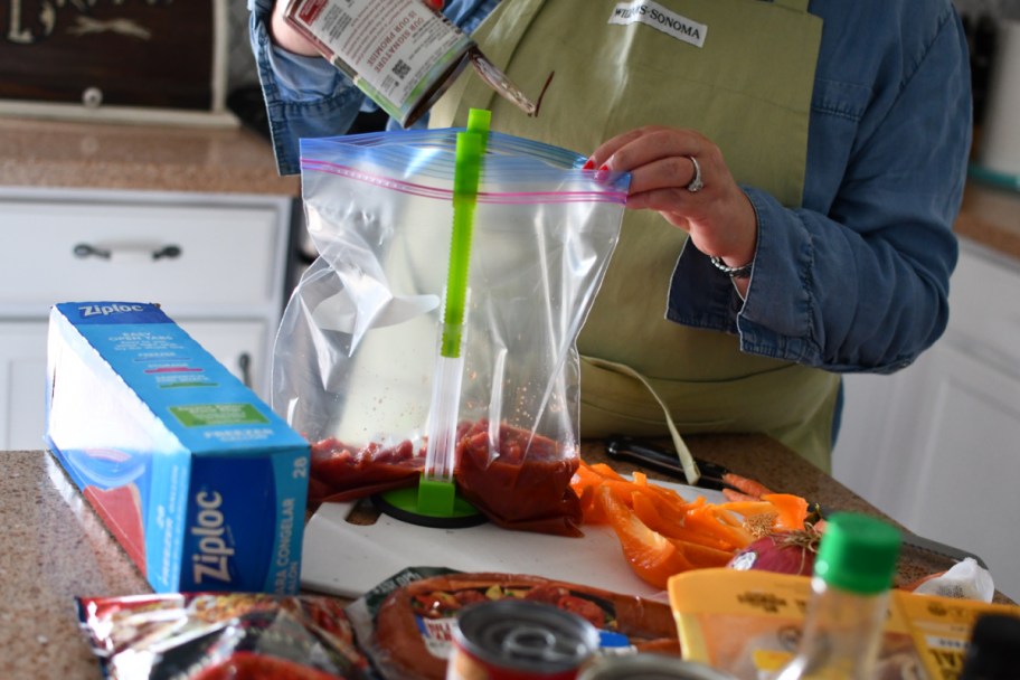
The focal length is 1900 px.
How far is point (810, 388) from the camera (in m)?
1.870
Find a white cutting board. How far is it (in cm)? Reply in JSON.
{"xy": [462, 551], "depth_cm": 141.8}
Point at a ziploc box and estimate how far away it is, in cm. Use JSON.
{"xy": [173, 452], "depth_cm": 124.1}
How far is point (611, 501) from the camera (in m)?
1.478
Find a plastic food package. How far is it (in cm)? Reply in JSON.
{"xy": [399, 317], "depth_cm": 144.9}
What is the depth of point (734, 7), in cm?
176.6
